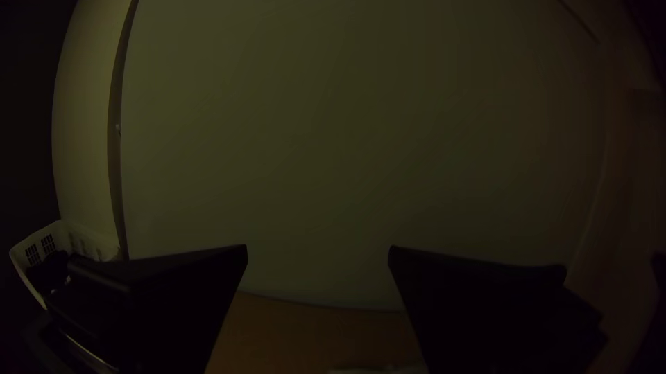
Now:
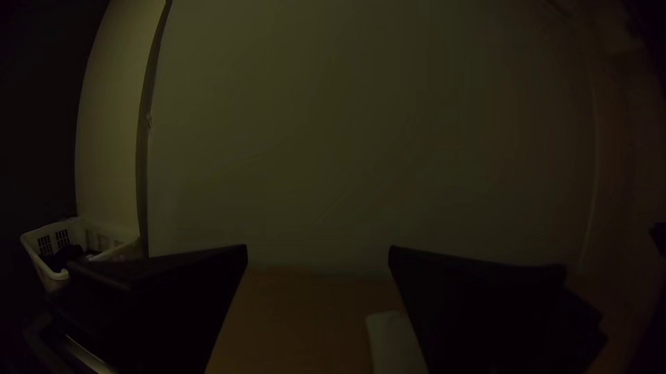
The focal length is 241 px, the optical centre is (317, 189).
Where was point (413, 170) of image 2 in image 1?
[399, 223]
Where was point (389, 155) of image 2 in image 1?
[375, 207]
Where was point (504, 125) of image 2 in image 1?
[507, 176]
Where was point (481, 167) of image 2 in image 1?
[472, 220]
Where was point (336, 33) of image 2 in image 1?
[328, 56]
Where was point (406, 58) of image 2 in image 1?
[411, 95]
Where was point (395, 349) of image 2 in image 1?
out of view
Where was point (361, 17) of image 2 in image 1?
[363, 36]
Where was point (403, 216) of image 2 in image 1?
[382, 265]
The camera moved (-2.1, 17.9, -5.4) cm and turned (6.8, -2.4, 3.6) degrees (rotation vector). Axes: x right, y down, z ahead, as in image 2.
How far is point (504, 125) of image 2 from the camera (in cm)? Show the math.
In image 1: (507, 176)
Lens distortion: too large to triangulate
Estimated depth ≈ 52.7 cm
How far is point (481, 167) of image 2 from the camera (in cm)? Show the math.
In image 1: (472, 220)
Lens distortion: too large to triangulate
Estimated depth ≈ 55.6 cm
